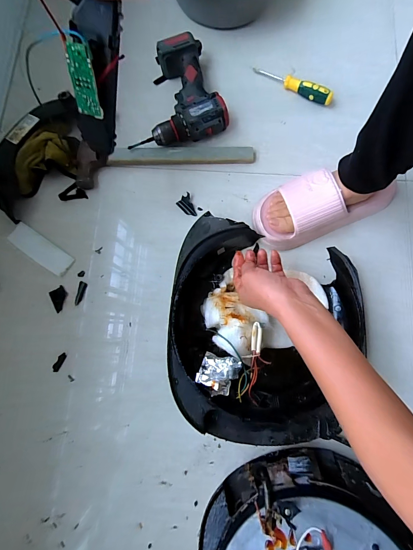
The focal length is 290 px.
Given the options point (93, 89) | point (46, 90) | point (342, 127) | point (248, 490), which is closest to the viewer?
point (93, 89)

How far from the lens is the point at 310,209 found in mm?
448

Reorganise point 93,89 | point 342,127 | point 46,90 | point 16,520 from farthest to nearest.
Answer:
1. point 46,90
2. point 342,127
3. point 16,520
4. point 93,89

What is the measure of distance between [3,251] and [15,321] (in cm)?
13.0

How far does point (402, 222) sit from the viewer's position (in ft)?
1.659

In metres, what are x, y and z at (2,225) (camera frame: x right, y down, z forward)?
(-0.370, -0.092, 0.554)

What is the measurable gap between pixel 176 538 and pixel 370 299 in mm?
492

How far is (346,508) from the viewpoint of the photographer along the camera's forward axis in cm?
36.5

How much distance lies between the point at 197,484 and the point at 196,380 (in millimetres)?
174

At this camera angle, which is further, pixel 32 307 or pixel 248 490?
pixel 32 307

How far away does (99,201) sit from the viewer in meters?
0.556

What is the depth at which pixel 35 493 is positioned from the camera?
0.467m

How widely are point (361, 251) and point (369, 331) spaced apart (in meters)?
0.143

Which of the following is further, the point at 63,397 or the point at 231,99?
the point at 231,99

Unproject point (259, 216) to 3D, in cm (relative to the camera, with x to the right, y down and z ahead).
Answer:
(9.4, -10.1, 48.6)

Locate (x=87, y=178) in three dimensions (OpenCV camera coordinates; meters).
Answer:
(-0.215, -0.178, 0.540)

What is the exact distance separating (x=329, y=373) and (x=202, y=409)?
0.209 meters

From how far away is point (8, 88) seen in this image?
54.1cm

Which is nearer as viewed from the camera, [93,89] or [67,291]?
[93,89]

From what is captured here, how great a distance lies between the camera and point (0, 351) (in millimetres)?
518

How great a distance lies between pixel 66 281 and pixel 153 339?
0.189 m

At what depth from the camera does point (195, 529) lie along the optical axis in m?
0.449

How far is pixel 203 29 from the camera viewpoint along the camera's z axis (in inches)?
23.74
